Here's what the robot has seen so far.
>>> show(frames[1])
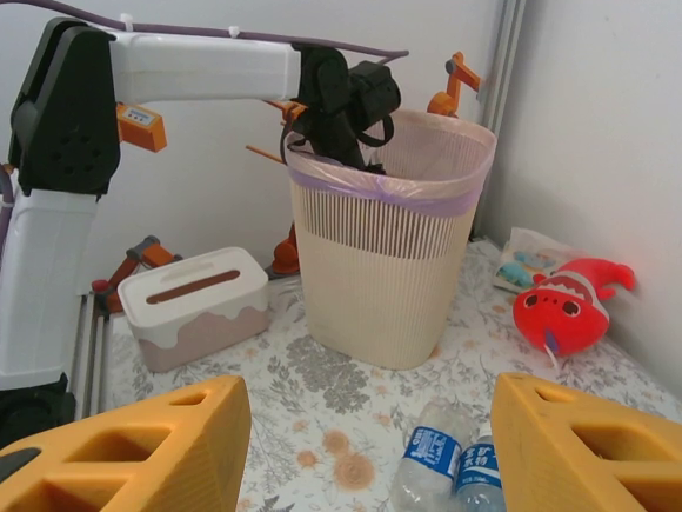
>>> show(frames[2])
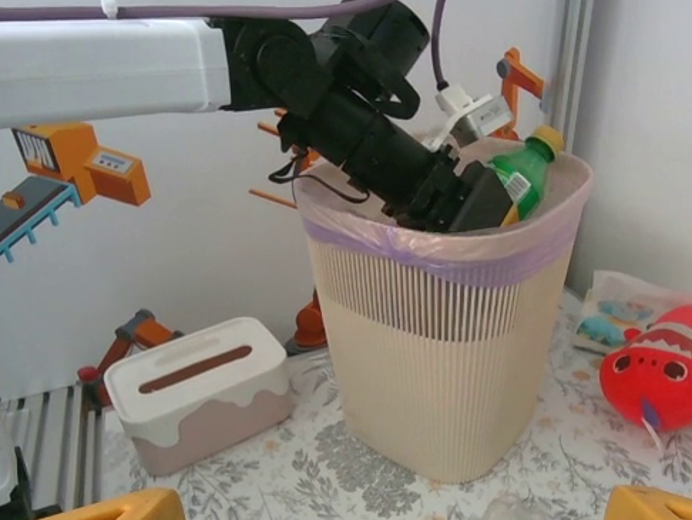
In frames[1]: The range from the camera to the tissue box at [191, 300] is 62 cm.
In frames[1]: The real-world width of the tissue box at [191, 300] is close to 19 cm.
